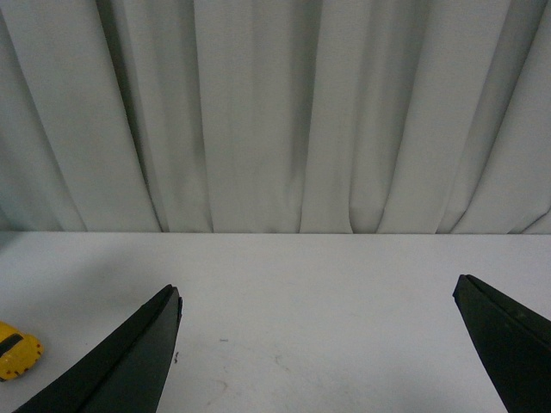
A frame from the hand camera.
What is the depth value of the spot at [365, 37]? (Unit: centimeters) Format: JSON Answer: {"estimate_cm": 37.6}
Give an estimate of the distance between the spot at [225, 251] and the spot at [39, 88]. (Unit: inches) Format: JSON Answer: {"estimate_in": 13.1}
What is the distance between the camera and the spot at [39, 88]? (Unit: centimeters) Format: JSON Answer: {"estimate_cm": 43.2}
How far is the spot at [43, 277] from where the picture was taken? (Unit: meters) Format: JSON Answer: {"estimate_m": 0.497}
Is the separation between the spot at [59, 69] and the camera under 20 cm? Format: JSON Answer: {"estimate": false}
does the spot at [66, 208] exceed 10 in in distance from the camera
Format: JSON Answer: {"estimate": true}
